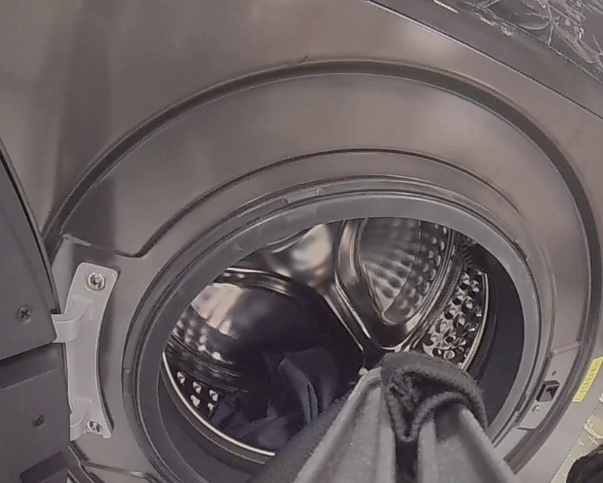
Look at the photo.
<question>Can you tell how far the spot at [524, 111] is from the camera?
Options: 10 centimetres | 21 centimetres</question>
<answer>21 centimetres</answer>
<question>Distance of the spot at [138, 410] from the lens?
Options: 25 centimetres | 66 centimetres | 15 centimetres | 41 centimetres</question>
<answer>25 centimetres</answer>
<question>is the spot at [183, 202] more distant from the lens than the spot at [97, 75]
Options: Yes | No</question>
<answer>Yes</answer>
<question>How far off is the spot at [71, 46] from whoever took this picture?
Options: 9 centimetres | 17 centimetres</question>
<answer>17 centimetres</answer>
